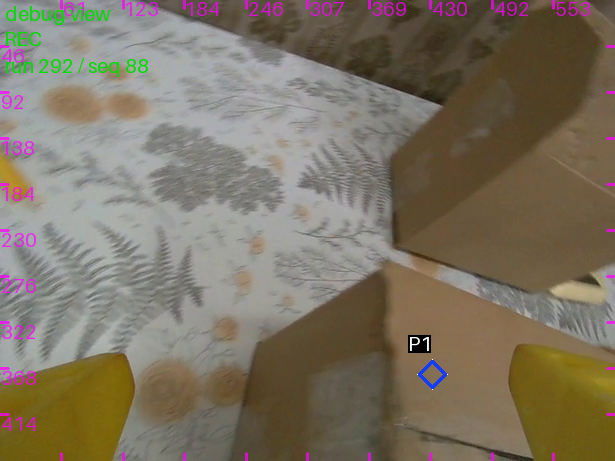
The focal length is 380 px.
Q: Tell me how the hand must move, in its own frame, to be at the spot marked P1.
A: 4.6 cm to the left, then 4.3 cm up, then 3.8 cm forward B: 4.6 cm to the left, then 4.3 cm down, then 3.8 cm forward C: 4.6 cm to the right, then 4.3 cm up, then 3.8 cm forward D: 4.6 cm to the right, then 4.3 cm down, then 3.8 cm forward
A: D
